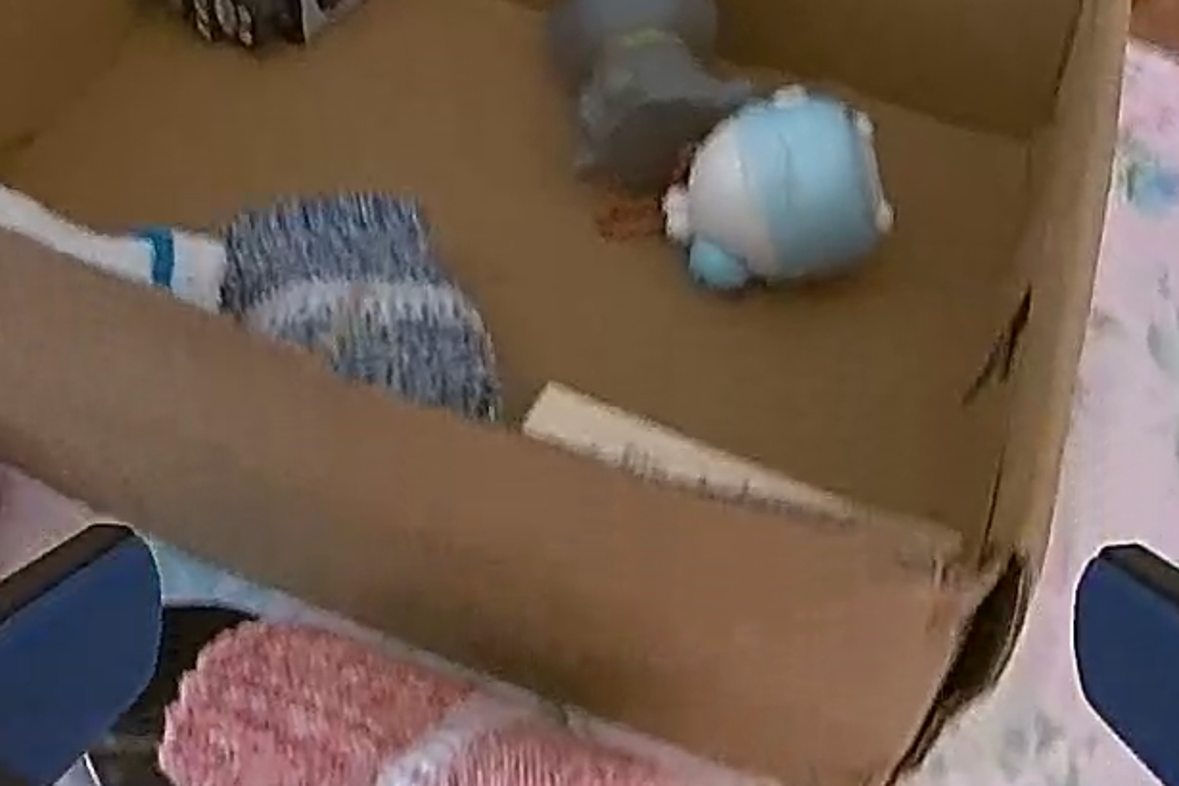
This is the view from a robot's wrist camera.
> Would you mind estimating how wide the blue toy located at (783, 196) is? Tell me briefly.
Roughly 2.2 in.
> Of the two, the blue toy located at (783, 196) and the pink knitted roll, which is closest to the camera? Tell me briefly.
That would be the pink knitted roll.
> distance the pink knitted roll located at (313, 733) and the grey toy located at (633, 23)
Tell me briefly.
Estimated: 8.4 in.
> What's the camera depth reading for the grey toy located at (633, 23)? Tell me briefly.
Maybe 14.9 in.
